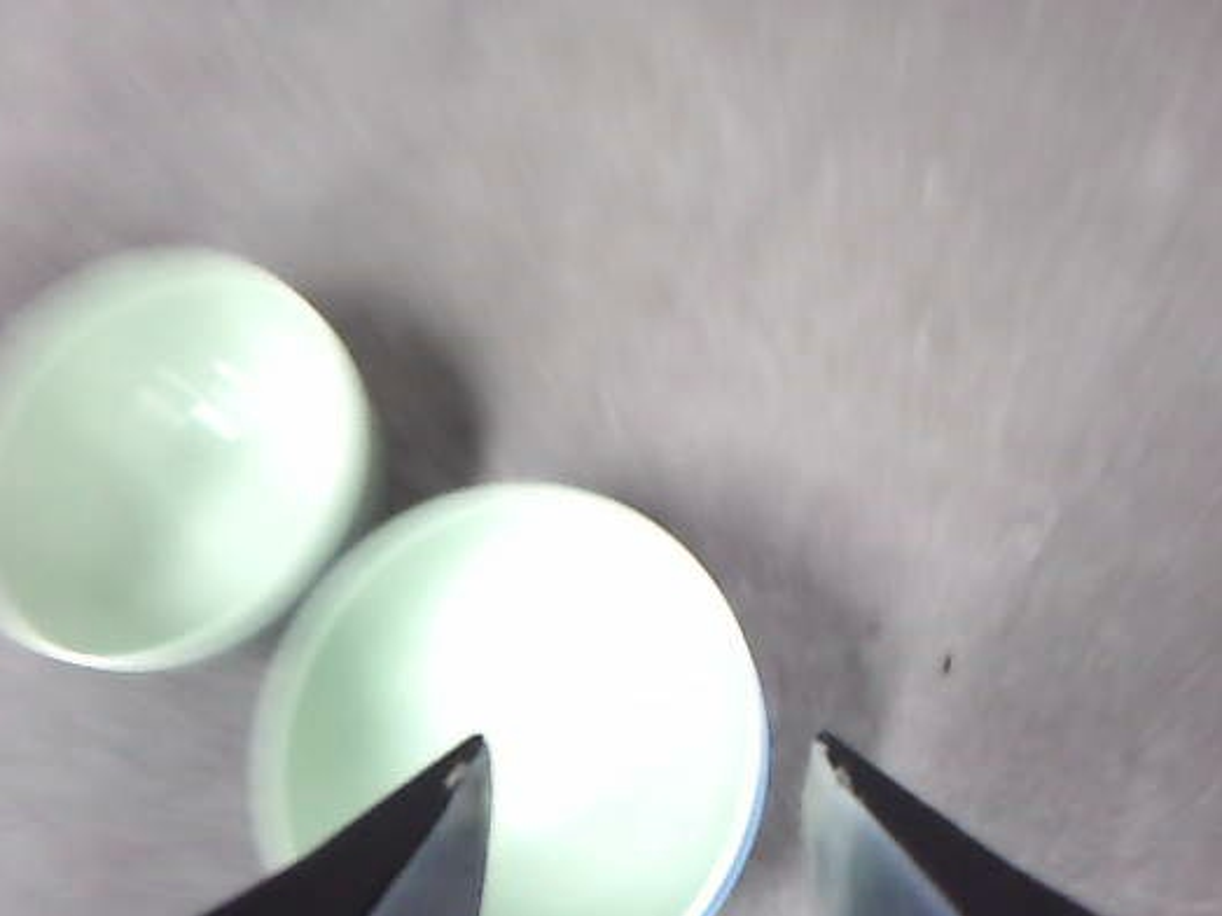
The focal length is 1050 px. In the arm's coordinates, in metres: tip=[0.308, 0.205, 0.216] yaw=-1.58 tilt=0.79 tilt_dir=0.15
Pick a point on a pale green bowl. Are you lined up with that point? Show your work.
Pale green bowl: pixel (512, 751)
Going straight down, the gripper lands at: (748, 905)
Gap right in the picture ~ -0.072 m
Gap up in the picture ~ 0.045 m
Picture right, in the arm's axes = (cos(yaw), sin(yaw)) = (cos(-1.58), sin(-1.58)) = (-0.009, -1.000)
Picture up, in the arm's axes = (-sin(yaw), cos(yaw)) = (1.000, -0.009)
Move = gap right * picture right + gap up * picture up = -0.072 * (-0.009, -1.000) + 0.045 * (1.000, -0.009) = (0.046, 0.072) m
Goal = tip + move = (0.308, 0.205) + (0.046, 0.072) = (0.354, 0.277) m
Distance to move = sqrt(0.046**2 + 0.072**2) = 0.085 m
Lined up (within 0.02 m)? 0.085 >= 0.02, so no
